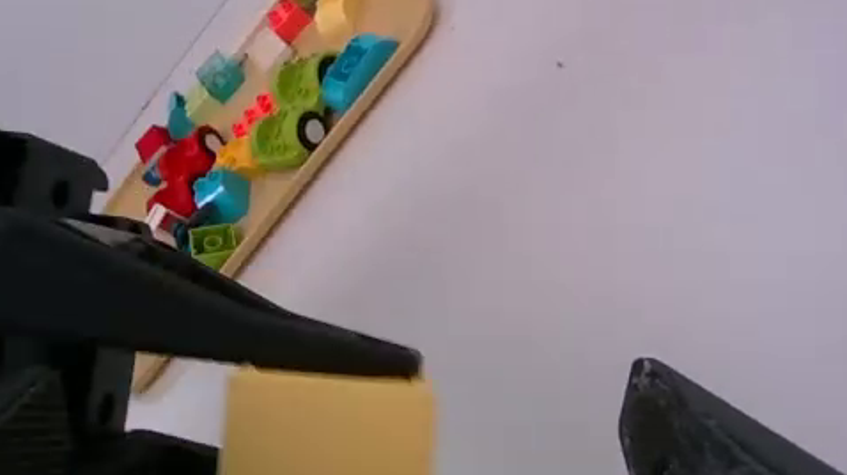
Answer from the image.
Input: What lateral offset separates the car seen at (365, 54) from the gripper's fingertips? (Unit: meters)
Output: Right by 0.018 m
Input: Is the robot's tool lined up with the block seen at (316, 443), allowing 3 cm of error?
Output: Yes
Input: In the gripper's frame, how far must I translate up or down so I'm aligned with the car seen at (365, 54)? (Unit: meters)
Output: Down by 0.080 m
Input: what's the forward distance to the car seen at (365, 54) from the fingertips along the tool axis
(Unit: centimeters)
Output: 39.1 cm
